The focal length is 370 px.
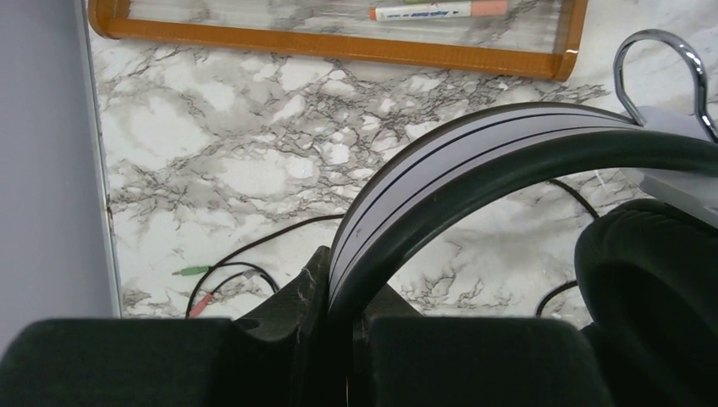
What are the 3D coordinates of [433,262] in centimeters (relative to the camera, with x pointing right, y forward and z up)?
(7.1, 36.5, -5.4)

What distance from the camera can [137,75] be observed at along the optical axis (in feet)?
1.406

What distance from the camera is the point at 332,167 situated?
1.257 feet

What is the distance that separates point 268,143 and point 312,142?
0.162 feet

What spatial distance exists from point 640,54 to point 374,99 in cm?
24.2

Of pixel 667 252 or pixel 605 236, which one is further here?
pixel 605 236

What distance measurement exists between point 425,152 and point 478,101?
28.3cm

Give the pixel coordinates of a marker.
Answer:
(436, 11)

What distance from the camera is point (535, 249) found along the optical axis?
0.345 metres

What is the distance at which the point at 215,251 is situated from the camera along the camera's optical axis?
41.4cm

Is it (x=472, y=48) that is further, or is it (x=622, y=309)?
(x=472, y=48)

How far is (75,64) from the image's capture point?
1.536 ft

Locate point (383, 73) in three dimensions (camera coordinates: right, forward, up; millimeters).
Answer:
(22, 370, 136)

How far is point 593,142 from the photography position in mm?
76

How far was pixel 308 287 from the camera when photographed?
95 mm

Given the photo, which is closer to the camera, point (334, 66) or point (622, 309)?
point (622, 309)

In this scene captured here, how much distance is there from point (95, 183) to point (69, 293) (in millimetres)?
142

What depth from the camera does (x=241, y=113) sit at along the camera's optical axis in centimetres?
40.3
